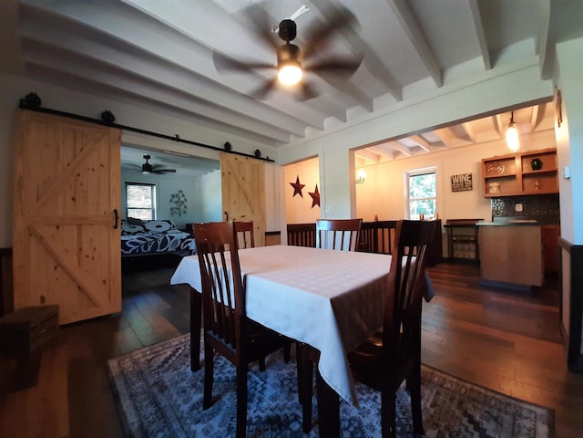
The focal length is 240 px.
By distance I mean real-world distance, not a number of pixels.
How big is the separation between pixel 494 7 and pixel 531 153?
3698 millimetres

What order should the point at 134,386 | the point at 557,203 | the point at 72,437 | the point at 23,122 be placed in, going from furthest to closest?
the point at 557,203, the point at 23,122, the point at 134,386, the point at 72,437

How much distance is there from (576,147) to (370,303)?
76.9 inches

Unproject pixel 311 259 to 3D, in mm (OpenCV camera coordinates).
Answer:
(131, 271, 1575)

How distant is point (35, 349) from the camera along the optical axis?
5.97 feet

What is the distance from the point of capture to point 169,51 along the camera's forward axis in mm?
2086

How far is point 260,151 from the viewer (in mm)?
4465

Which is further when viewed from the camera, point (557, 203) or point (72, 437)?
point (557, 203)

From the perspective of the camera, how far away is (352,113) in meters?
3.52

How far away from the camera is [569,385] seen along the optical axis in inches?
55.6

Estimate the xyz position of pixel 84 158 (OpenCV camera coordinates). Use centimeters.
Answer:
(-225, -66, 256)

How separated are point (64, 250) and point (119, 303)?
2.61 ft

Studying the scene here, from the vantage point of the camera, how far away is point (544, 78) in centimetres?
213

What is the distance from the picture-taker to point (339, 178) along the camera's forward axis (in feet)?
12.4

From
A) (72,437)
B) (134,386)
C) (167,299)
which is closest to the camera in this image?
(72,437)

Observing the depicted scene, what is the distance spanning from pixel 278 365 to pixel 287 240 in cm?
341

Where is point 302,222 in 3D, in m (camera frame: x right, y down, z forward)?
(0.31, 0.09, 6.40)

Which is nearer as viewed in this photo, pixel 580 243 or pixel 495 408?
pixel 495 408

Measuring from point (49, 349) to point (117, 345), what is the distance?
506 millimetres

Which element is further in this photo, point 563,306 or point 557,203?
point 557,203

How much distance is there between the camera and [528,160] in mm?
4348

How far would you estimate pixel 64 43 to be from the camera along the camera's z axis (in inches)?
75.5

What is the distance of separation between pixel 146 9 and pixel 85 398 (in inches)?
100
